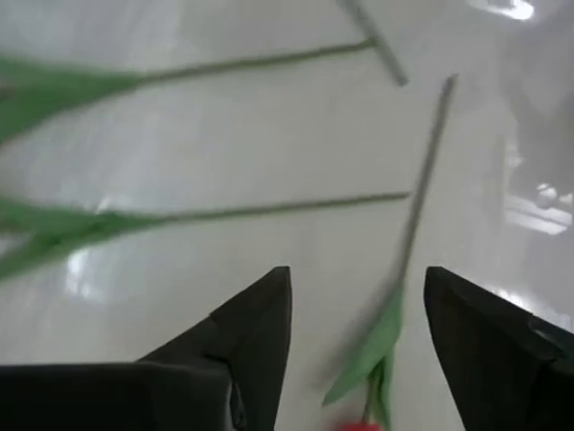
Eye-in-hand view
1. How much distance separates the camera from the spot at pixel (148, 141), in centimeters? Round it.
Close to 26 cm.
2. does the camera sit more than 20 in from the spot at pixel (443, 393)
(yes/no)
no
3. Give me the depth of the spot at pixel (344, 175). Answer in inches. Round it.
Maybe 11 in.
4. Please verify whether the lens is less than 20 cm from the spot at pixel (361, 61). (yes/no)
no
